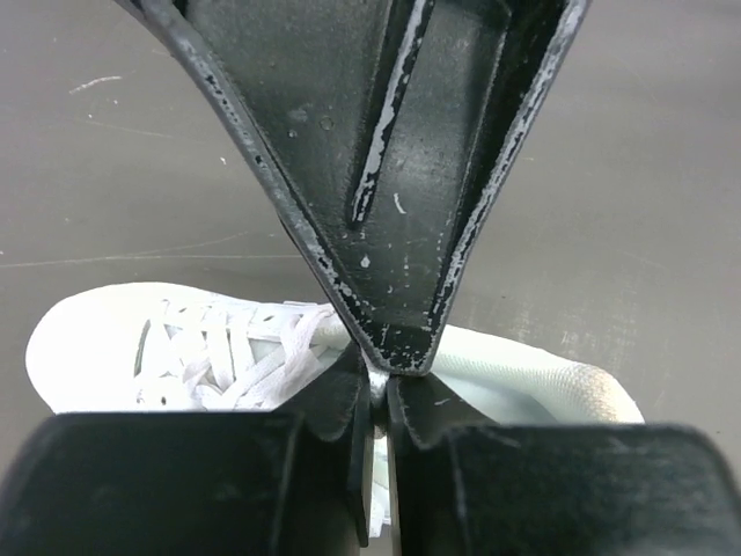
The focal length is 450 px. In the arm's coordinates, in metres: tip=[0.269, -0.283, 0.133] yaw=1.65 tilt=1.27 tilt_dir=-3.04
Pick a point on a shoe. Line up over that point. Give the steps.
Shoe: pixel (127, 346)
Where the gripper would land: (379, 336)
Error right in the image ≈ -0.119 m
Error up in the image ≈ 0.008 m (measured in the arm's xy plane; from this camera angle, the point appears below the landing spot)
Image right, in the arm's axes = (cos(yaw), sin(yaw)) = (cos(1.65), sin(1.65)) = (-0.079, 0.997)
Image up, in the arm's axes = (-sin(yaw), cos(yaw)) = (-0.997, -0.079)
Move = error right · image right + error up · image up = -0.119 · (-0.079, 0.997) + 0.008 · (-0.997, -0.079) = (0.001, -0.119) m
Goal = tip + move = (0.269, -0.283) + (0.001, -0.119) = (0.270, -0.402) m
Length of the move = √(0.001² + (-0.119)²) = 0.119 m
Lined up to begin with (within 0.02 m)? 0.119 ≥ 0.02, so no
